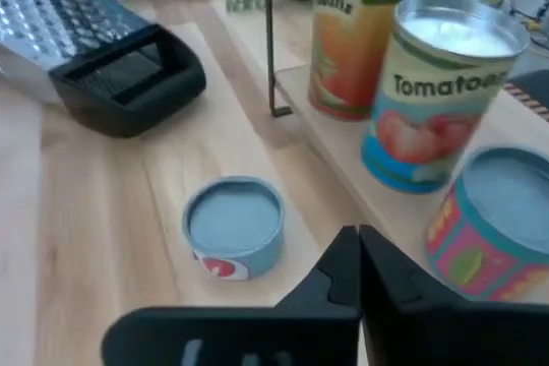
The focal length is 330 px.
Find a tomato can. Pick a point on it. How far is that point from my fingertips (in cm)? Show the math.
Where the fingertips would meet: at (354, 241), depth: about 10.9 cm
Tomato can: at (439, 97), depth: about 16.4 cm
Ahead = object depth - fingertip depth = 16.4 - 10.9 = 5.5 cm
Right of the fingertips: about 4.8 cm
Down from the fingertips: about -6.3 cm
Distance = sqrt(ahead^2 + right^2 + down^2) = sqrt(5.5^2 + 4.8^2 + (-6.3)^2) = 9.6 cm
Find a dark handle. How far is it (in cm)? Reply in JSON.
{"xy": [105, 51], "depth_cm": 30.3}
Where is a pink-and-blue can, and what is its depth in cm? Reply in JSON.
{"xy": [516, 229], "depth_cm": 14.6}
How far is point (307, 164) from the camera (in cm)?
30.4
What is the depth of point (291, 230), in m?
0.256
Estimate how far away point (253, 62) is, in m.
0.420
